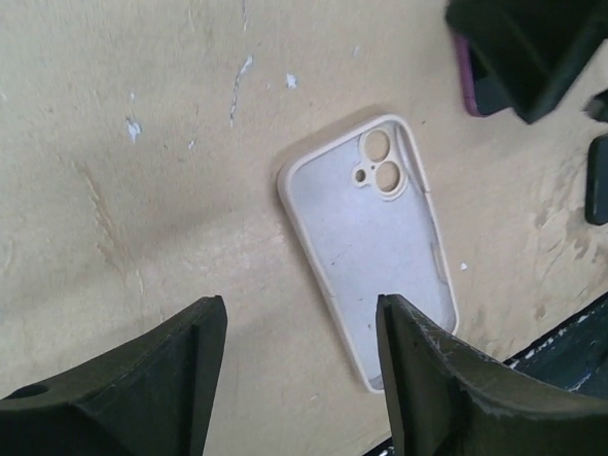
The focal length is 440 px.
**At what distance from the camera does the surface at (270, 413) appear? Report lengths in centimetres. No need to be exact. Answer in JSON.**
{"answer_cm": 24}

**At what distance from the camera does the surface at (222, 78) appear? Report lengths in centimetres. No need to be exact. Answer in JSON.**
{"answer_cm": 19}

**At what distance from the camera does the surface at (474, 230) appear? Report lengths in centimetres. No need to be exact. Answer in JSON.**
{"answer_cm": 28}

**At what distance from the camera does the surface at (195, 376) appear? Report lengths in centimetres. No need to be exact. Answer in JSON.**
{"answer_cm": 11}

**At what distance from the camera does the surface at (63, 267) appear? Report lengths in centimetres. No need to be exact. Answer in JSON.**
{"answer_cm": 17}

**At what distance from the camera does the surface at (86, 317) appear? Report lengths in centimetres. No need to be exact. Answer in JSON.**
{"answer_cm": 18}

